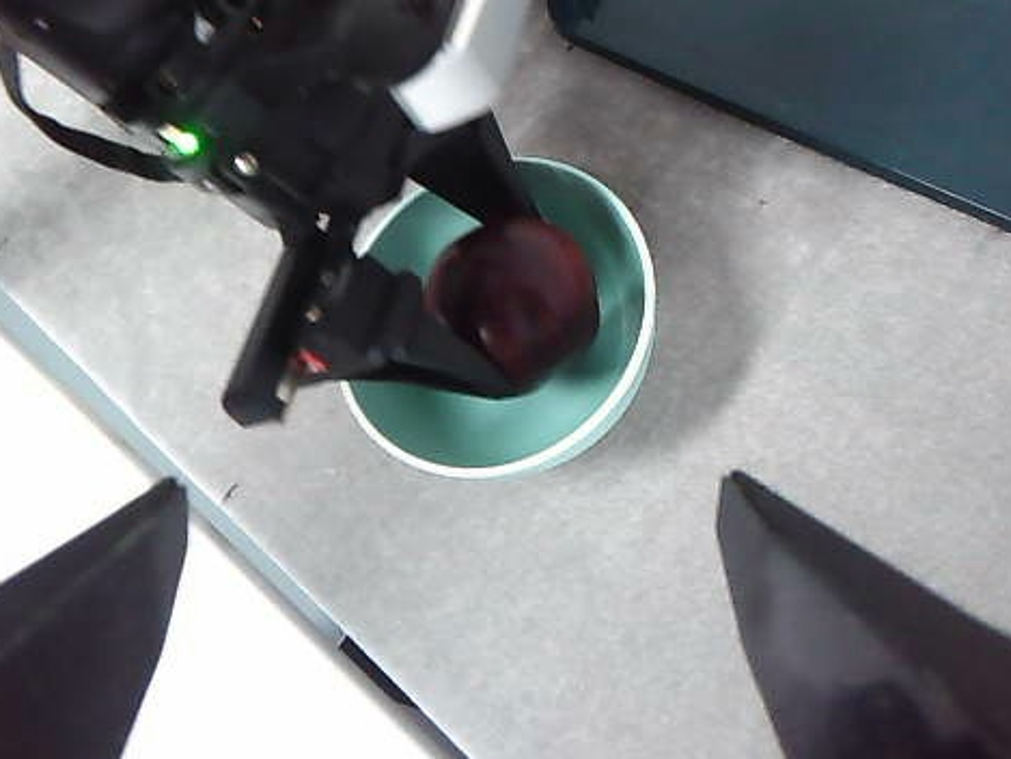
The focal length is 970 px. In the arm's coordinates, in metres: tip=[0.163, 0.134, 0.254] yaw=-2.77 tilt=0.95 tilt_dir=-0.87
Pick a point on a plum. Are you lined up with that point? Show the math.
Plum: pixel (514, 287)
Spot straight below the gripper: (755, 693)
Offset right in the picture ≈ -0.047 m
Offset up in the picture ≈ 0.115 m
Picture right, in the arm's axes = (cos(yaw), sin(yaw)) = (cos(-2.77), sin(-2.77)) = (-0.932, -0.363)
Picture up, in the arm's axes = (-sin(yaw), cos(yaw)) = (0.363, -0.932)
Move = offset right · picture right + offset up · picture up = -0.047 · (-0.932, -0.363) + 0.115 · (0.363, -0.932) = (0.086, -0.090) m
Goal = tip + move = (0.163, 0.134) + (0.086, -0.090) = (0.249, 0.044) m
Distance to move = √(0.086² + (-0.090)²) = 0.124 m
Lined up (within 0.02 m)? 0.124 ≥ 0.02, so no
